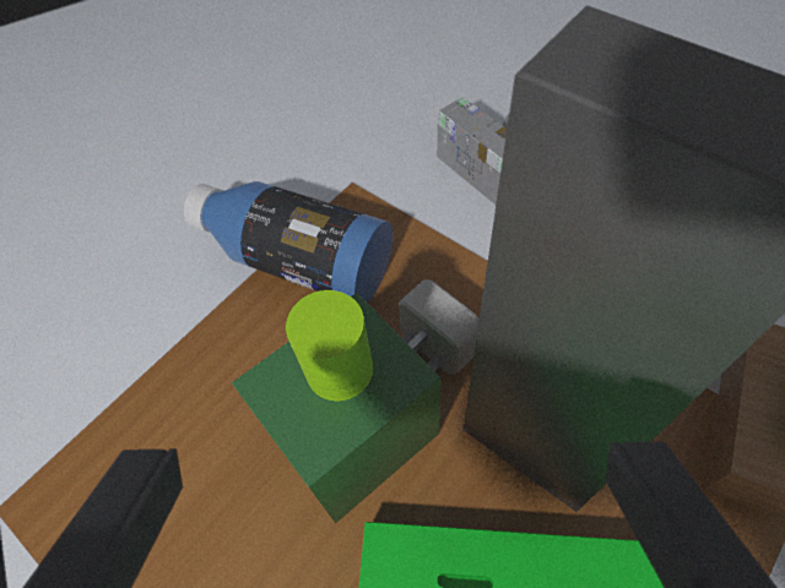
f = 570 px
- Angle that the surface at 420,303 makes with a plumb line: 89°
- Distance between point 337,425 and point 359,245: 117 mm
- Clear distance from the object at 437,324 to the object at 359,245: 27 mm
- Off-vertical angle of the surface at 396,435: 0°
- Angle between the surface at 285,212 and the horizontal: 4°
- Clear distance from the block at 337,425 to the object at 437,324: 8 mm
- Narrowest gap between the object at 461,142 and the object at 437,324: 101 mm
